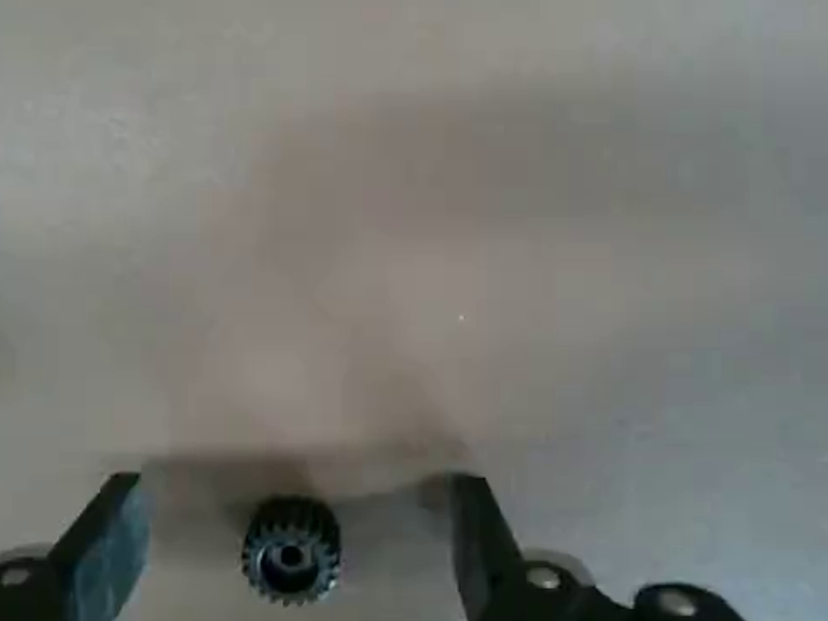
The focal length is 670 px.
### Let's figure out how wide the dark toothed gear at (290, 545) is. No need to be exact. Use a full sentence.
Side to side, the width of the dark toothed gear at (290, 545) is about 2 centimeters.

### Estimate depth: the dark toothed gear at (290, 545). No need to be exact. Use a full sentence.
The dark toothed gear at (290, 545) sits 15 centimeters from the camera.

